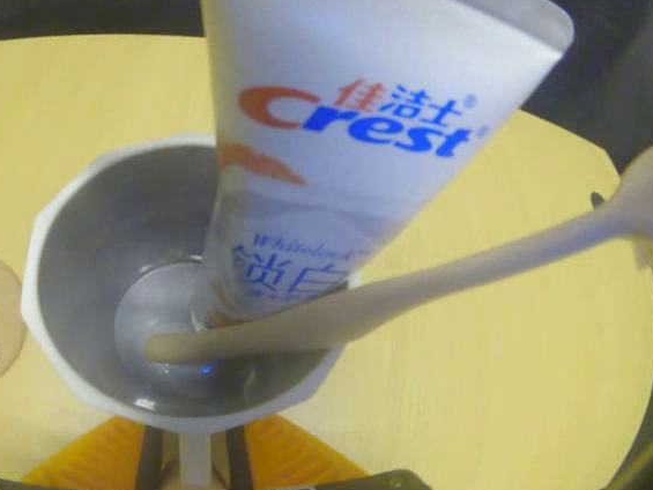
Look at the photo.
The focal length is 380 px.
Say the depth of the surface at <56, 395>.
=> 130 mm.
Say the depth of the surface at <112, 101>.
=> 228 mm.
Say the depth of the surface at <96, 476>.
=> 69 mm.
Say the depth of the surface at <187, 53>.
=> 283 mm.
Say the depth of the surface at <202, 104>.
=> 253 mm.
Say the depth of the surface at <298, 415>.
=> 171 mm.
